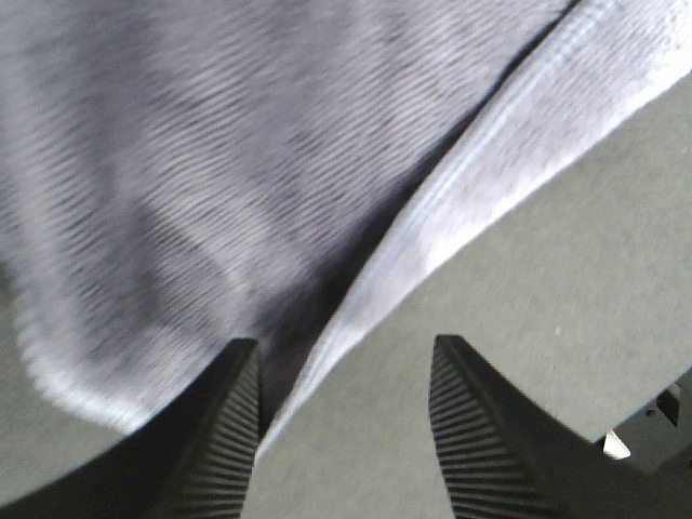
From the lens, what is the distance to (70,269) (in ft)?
0.363

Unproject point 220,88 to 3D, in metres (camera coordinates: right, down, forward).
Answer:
(-0.023, -0.027, 0.098)

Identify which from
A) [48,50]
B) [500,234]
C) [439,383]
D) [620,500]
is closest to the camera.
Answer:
[620,500]

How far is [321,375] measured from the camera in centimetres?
14.5

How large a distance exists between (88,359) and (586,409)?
0.540 ft

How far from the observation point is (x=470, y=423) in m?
0.092

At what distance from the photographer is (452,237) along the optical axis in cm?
13.1

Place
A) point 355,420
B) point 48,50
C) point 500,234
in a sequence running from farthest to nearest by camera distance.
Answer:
point 355,420, point 500,234, point 48,50

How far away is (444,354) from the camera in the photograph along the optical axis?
0.349 ft

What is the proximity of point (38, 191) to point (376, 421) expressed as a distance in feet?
0.378

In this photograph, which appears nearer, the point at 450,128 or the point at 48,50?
the point at 48,50

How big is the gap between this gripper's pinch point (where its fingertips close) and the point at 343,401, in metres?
0.040

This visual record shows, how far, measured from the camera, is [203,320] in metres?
0.126

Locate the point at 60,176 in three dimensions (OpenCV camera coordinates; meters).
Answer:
(-0.052, -0.011, 0.099)

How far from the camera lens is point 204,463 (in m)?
0.075

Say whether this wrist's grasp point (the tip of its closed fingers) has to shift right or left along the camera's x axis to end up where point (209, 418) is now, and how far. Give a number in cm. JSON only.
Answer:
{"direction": "left", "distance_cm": 2.1}

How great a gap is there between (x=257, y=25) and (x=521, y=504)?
0.275ft

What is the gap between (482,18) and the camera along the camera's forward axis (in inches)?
4.01

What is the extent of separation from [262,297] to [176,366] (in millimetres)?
29

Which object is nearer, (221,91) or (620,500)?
(620,500)

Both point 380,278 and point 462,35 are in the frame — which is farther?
point 380,278

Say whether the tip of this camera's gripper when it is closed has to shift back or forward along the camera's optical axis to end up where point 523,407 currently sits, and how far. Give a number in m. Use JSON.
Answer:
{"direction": "back", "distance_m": 0.034}

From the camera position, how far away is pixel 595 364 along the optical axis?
0.587ft

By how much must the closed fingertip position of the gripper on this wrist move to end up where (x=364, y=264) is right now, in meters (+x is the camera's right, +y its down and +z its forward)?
(0.005, -0.025, 0.008)

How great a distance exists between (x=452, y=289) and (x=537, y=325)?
0.118 feet

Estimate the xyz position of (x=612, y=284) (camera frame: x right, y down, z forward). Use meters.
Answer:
(0.079, 0.014, 0.158)
